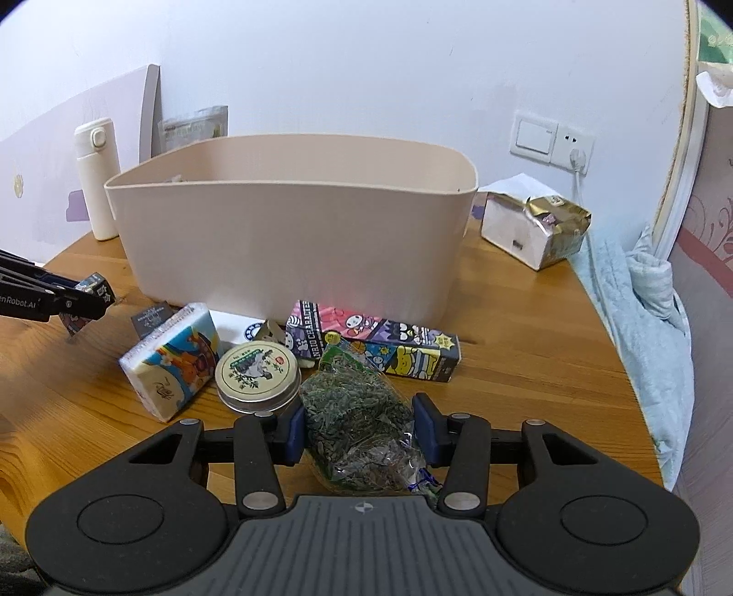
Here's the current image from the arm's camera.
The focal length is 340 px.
Input: Find the depth of the point at (369, 131). In metres, please.
Output: 0.597 m
Input: How far away does the point at (526, 446) sit from the point where this was shot (metres)?
Output: 0.079 m
Input: How much is the distance from the point at (645, 289) to the point at (150, 105) (metres)?
Output: 1.082 m
Input: Is the point at (391, 506) at a shallower depth than the point at (620, 377)? Return a boolean.
Output: True
